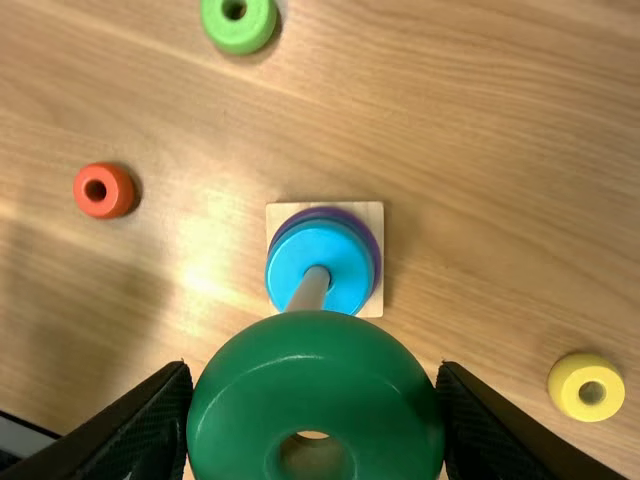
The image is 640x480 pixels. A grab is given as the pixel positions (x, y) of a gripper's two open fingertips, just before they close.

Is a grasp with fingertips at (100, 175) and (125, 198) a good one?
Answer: No

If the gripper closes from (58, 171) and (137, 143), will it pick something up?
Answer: No

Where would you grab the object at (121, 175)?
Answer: [[106, 150], [113, 231]]

